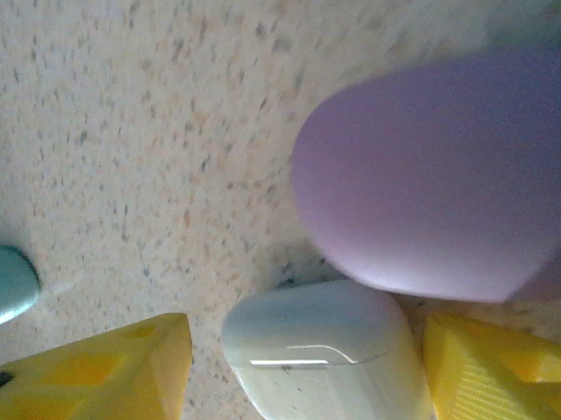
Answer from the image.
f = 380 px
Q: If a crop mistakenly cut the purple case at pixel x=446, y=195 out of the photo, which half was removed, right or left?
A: right
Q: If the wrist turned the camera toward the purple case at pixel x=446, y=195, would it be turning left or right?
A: right
